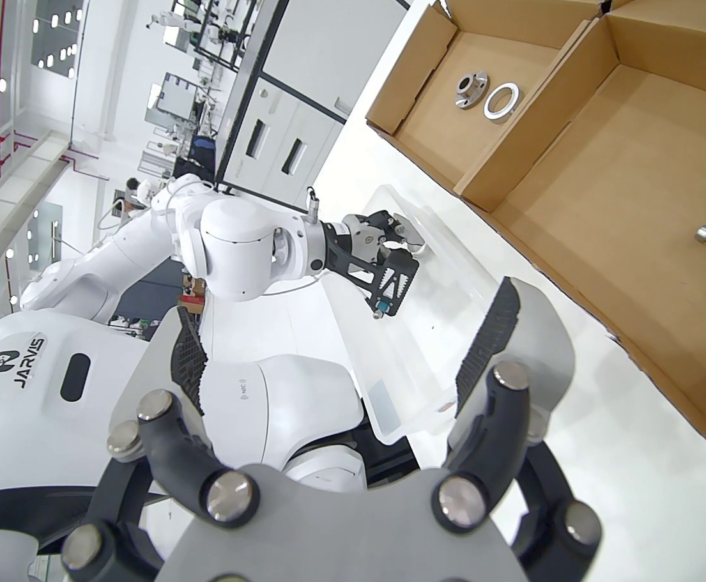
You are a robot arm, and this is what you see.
* **farther from camera (pixel 299,359 vs pixel 53,87):** pixel 53,87
* **pixel 646,243 z distance from camera (millimeters):** 260
* **closer to viewer pixel 214,375 vs pixel 172,71:** pixel 214,375
* **camera depth of pixel 428,18 (millimeters):** 493
* **pixel 71,438 distance from lens (millimeters):** 318
* **pixel 71,438–pixel 299,359 distance (millimeters):** 343
* **spatial distance pixel 214,375 to pixel 646,243 (millimeters):** 578
